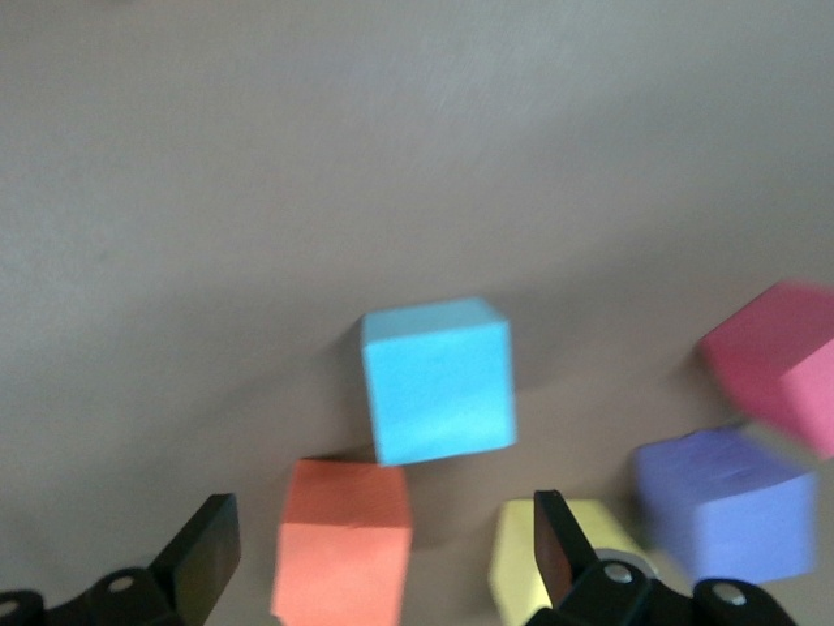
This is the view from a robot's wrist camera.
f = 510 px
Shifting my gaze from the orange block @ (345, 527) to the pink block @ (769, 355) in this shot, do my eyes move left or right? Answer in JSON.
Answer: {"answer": "right"}
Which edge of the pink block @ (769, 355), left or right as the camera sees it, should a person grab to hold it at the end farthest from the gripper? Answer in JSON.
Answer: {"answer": "right"}
